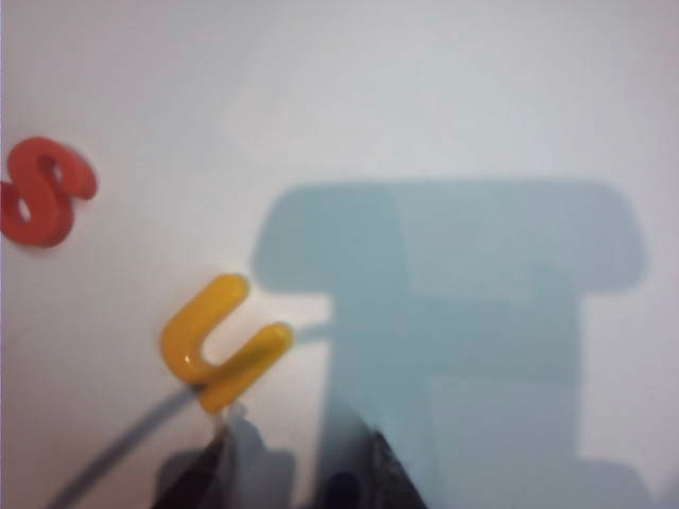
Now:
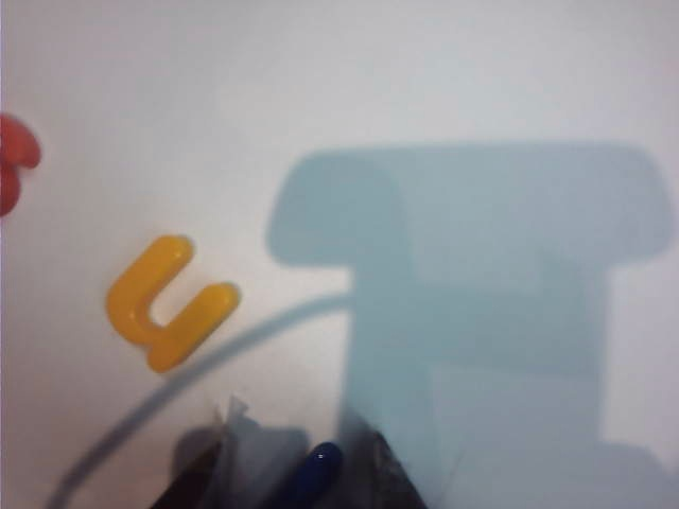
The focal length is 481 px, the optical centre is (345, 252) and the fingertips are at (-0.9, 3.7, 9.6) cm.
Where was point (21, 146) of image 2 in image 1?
[80, 178]
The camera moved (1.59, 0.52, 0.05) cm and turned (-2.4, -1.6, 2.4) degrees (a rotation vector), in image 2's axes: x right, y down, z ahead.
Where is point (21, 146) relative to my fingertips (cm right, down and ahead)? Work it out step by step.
Match in image 1: (80, 178)
Lens distortion: small
Without the rotation = (80, 178) rotated by (2.4, 1.6, -2.4) degrees = (92, 169)
Shift in x = 92 − 21 = 71 px
Pixels from centre = 92 − 345 = -253 px
Depth = (focal length × move right − pixels from centre × move ahead) ÷ shift = (481 × 1.59 − (-253) × 0.05) ÷ 71 = (764.79 − (-12.65)) ÷ 71 = 777.44 ÷ 71 = 10.9 cm
Right of the camera = (x − centre x) × depth ÷ focal length = (21 − 345) × 10.9 ÷ 481 = -7.3 cm
Down from the camera = (y − centre y) × depth ÷ focal length = (146 − 252) × 10.9 ÷ 481 = -2.4 cm
From the fingertips = (right, down, depth) − fingertips = (-7.3, -2.4, 10.9) − (-0.9, 3.7, 9.6) = (-6.4, -6.1, 1.3) cm
Between the fingers? no
